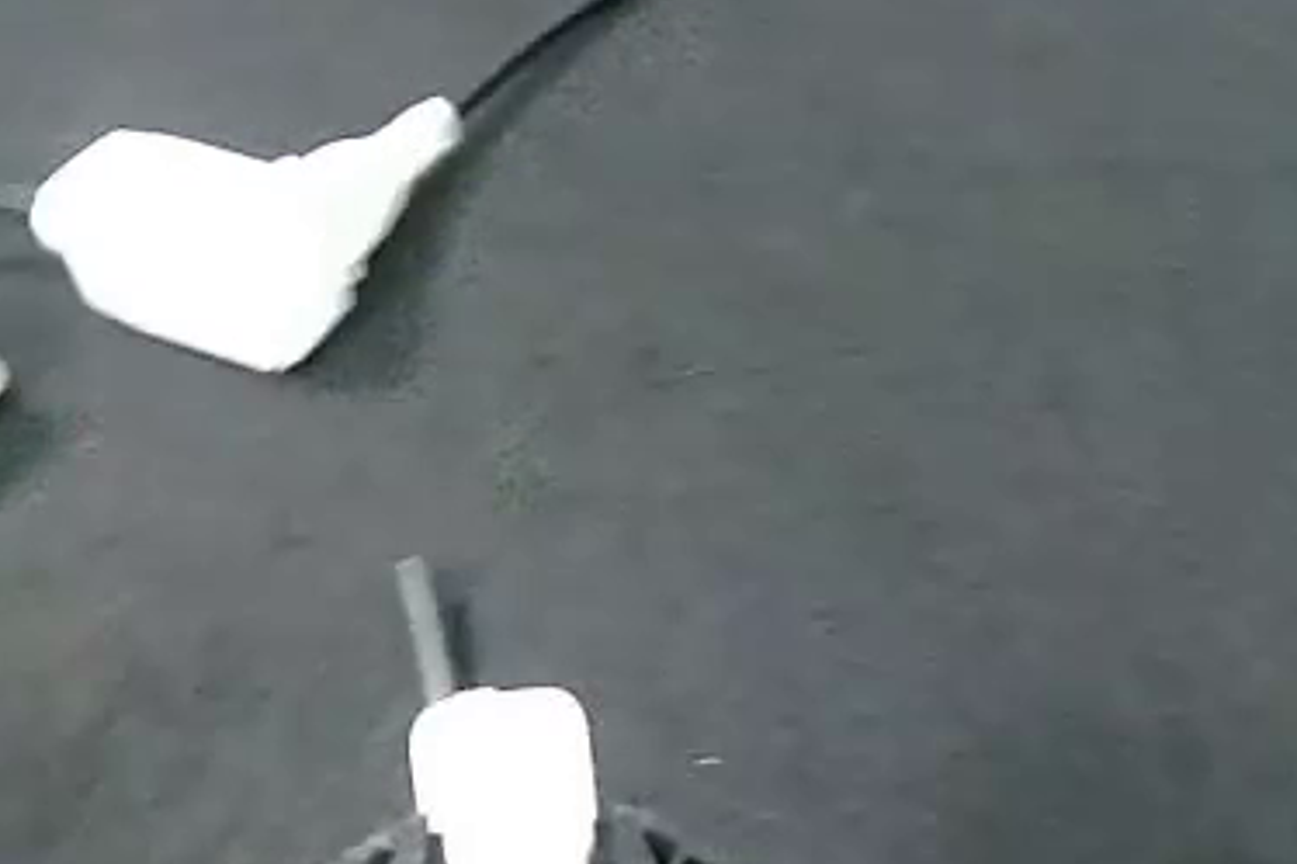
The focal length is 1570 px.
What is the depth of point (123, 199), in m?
0.274
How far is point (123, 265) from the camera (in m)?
0.280
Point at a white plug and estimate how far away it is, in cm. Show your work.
Pixel: (230, 255)
Edge pixels: (244, 157), (266, 367)
Apparent span = √((266 - 244)² + (367 - 157)²) = 211 px
Actual span ≈ 3.7 cm
Depth = focal length × actual span / apparent span = 1570 × 3.7 / 211 = 27.5 cm
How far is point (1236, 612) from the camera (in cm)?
22.4
